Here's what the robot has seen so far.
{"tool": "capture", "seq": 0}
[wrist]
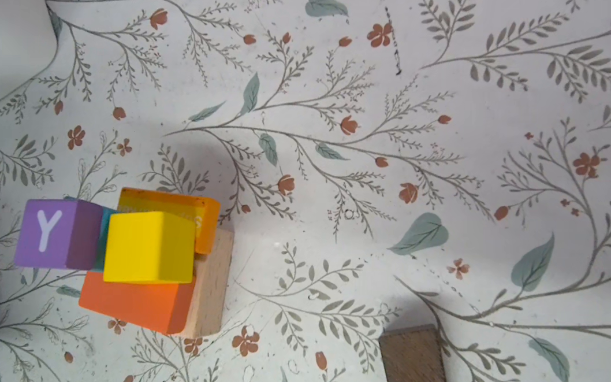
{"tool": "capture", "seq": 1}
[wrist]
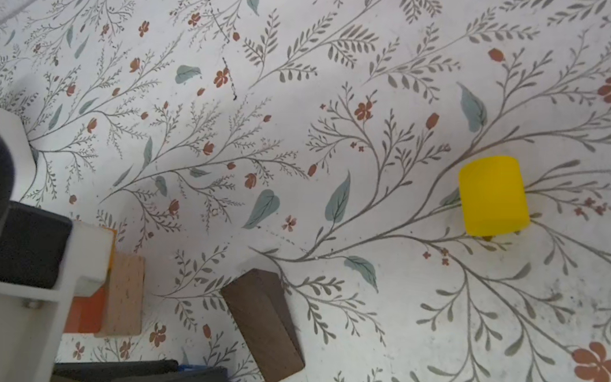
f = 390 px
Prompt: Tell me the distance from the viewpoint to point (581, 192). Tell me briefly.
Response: Approximately 18.3 cm.

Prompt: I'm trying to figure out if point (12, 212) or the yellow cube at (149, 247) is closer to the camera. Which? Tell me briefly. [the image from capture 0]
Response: The yellow cube at (149, 247), I think.

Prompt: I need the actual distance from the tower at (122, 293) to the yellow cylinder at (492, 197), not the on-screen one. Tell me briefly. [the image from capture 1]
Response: Best guess: 26.8 cm.

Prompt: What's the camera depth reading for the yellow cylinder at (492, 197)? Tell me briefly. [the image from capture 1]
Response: Roughly 17.8 cm from the viewpoint.

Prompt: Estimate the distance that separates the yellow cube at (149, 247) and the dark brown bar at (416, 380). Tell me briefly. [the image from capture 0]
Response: The distance is about 14.4 cm.

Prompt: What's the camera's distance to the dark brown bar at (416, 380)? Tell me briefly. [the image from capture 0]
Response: Looks like 19.0 cm.

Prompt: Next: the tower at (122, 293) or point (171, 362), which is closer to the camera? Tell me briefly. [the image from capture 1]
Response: Point (171, 362) is in front.

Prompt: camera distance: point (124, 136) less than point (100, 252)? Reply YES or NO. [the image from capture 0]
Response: NO

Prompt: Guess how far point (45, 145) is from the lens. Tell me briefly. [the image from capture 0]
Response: About 31.5 cm from the camera.

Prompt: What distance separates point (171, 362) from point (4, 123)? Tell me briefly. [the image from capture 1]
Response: ~37.6 cm

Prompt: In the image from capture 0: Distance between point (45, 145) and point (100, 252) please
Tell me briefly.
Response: That's roughly 16.9 cm.

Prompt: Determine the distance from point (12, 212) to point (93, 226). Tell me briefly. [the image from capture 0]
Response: It comes to 17.2 cm.

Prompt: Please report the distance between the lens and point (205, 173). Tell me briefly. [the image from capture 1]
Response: About 32.0 cm.

